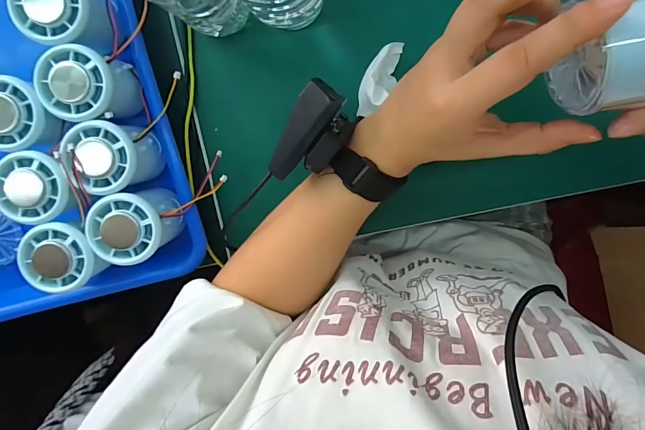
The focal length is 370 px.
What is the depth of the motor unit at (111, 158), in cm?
29.7
